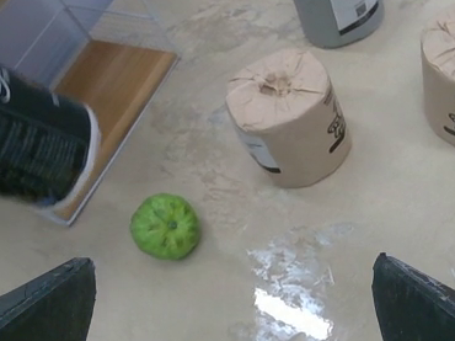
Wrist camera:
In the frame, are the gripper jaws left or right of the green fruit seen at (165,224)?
Right
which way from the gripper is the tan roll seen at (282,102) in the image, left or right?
Right
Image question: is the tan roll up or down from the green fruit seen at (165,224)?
Up
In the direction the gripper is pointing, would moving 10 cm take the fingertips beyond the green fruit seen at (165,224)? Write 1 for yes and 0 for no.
0
